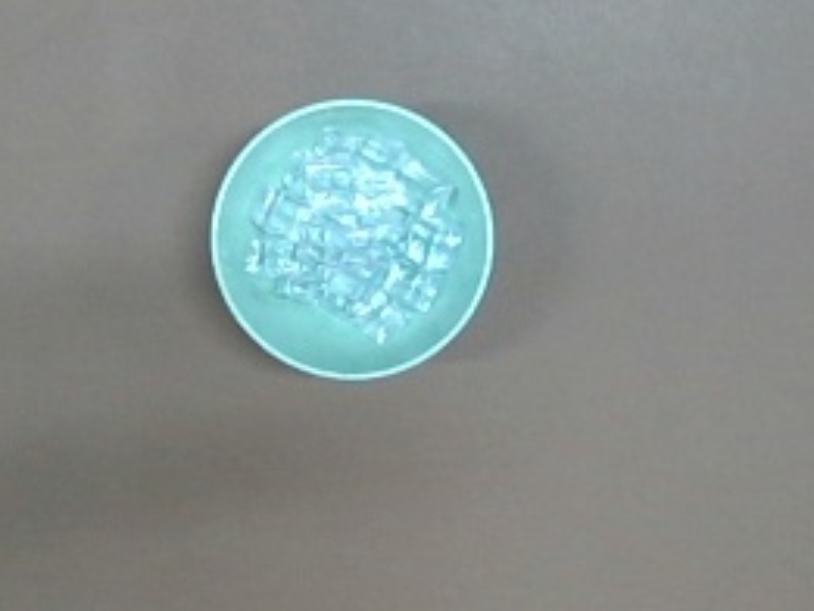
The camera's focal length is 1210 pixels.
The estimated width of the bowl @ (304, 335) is 14 centimetres.
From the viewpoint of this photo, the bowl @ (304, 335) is 60 centimetres away.
